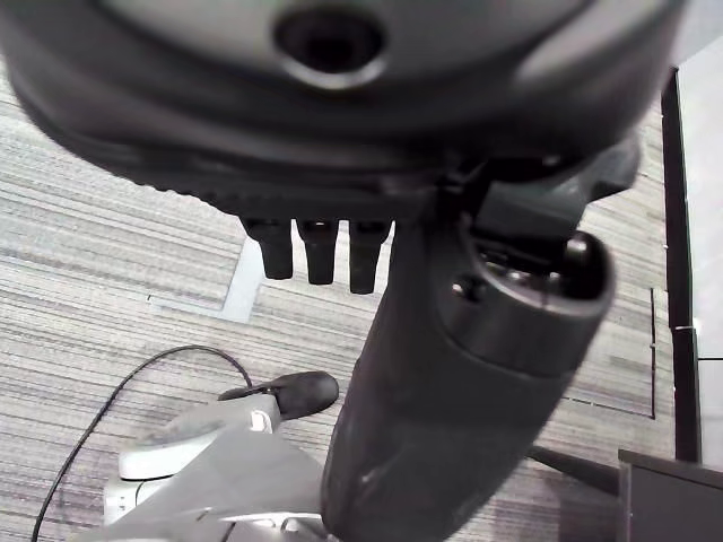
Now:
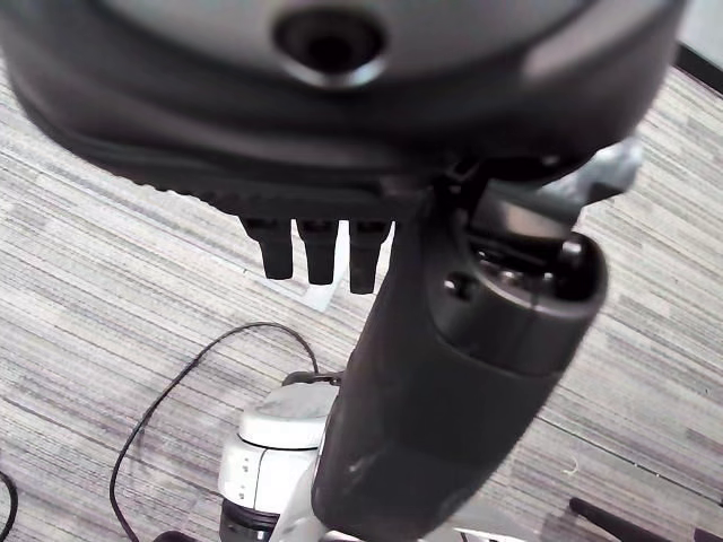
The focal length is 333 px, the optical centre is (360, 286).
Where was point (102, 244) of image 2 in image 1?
hidden
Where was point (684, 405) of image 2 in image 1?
out of view
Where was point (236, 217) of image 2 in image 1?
moved
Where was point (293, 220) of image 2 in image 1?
on the gripper
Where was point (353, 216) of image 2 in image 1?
on the gripper
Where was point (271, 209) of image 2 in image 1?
on the gripper
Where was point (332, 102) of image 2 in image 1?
on the gripper
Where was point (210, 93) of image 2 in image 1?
on the gripper
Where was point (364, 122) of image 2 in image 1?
on the gripper
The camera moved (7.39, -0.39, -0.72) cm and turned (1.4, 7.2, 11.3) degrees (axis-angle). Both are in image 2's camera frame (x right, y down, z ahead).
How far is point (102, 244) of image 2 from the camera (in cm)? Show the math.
Match in image 1: hidden, so can't triangulate
Depth by eye ≈ 79.1 cm
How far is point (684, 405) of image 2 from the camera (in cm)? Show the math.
Match in image 1: out of view, so can't triangulate
Depth by eye ≈ 52.7 cm
